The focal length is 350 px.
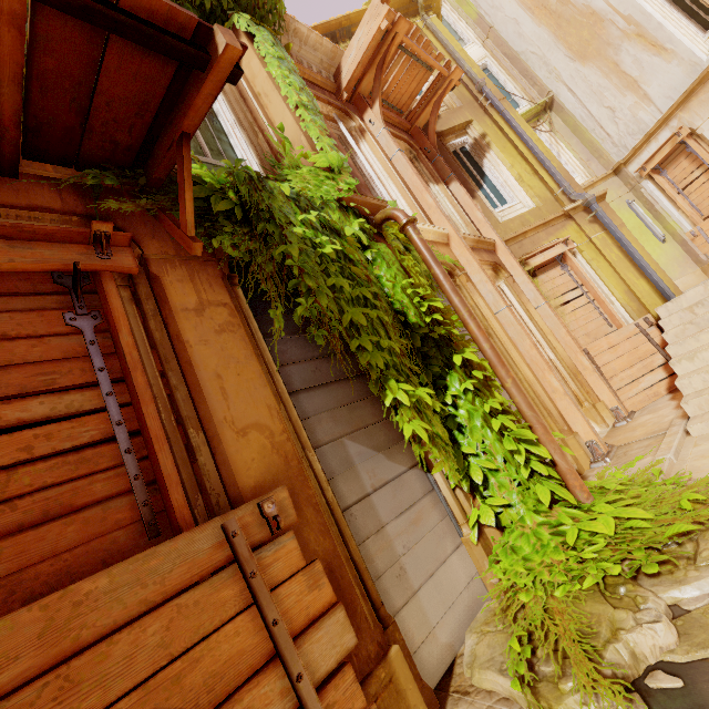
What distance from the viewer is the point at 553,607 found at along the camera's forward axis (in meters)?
2.47

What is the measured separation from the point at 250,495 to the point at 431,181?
8.85 meters

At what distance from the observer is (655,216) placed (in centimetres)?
1131

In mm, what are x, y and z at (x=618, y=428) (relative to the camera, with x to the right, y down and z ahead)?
(5051, 1408, 6777)

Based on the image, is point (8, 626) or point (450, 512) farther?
point (450, 512)

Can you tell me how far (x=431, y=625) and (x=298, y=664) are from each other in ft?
4.58

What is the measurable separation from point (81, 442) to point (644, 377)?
9.37 meters

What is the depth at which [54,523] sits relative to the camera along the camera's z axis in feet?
6.01

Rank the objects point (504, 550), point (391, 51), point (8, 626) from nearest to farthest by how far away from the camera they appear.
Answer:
1. point (8, 626)
2. point (504, 550)
3. point (391, 51)

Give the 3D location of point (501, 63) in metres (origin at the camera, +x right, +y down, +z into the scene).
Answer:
(5.79, -11.47, 13.98)

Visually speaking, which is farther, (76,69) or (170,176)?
(170,176)

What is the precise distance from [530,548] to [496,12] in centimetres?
1860

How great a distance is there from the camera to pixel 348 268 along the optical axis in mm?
3861

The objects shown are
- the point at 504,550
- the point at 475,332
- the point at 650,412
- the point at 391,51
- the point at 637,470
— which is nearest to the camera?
the point at 504,550

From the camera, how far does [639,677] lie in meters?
1.96

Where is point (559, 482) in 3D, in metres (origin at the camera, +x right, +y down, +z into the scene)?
(2.04, 1.27, 3.52)

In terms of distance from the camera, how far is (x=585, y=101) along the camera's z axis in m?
12.1

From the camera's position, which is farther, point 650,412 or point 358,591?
point 650,412

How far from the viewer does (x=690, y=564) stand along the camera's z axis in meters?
2.42

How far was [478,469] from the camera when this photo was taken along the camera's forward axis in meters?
3.52

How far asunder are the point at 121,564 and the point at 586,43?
55.5ft

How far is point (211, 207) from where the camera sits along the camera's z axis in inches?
125

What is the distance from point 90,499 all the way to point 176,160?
7.34 ft
